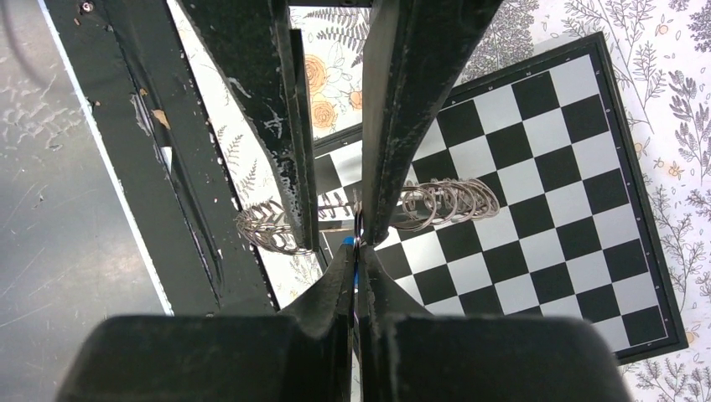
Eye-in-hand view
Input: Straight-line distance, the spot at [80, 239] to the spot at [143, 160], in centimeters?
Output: 12.7 centimeters
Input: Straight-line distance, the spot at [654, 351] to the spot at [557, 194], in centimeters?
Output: 18.9 centimeters
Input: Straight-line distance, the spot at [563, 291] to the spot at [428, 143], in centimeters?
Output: 19.8 centimeters
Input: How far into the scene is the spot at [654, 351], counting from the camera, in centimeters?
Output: 35.6 centimeters
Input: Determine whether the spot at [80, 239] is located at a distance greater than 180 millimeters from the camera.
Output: yes
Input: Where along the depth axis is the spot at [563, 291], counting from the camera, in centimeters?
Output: 35.4 centimeters
